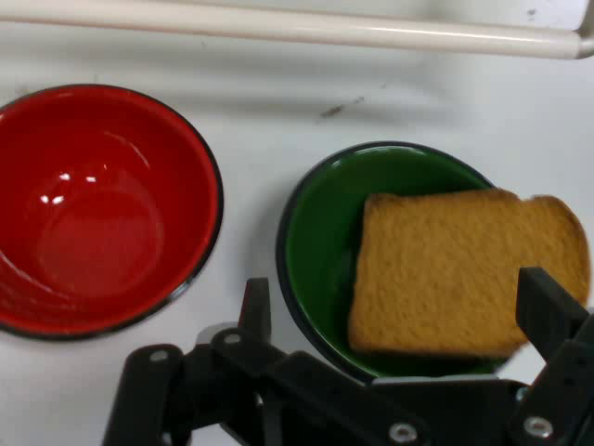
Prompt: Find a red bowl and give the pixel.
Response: column 102, row 210

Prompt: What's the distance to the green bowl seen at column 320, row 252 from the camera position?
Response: About 35.2 centimeters from the camera.

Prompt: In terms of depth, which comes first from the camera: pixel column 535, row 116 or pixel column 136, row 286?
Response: Pretty sure it's pixel column 136, row 286.

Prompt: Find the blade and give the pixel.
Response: No blade in view, so I can't say.

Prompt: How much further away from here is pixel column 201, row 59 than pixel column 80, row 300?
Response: Roughly 7.9 centimeters.

